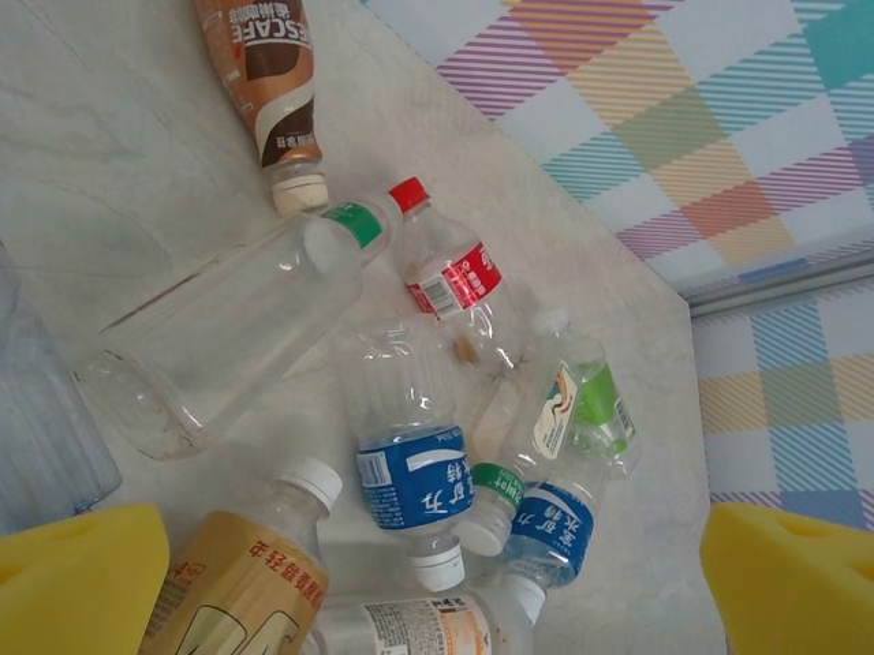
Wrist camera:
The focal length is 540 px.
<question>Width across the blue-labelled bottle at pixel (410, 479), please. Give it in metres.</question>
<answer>0.062</answer>
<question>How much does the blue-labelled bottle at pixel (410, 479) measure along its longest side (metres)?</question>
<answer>0.157</answer>
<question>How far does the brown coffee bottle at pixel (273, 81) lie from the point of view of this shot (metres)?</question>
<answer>0.299</answer>
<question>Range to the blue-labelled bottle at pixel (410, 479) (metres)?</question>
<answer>0.294</answer>
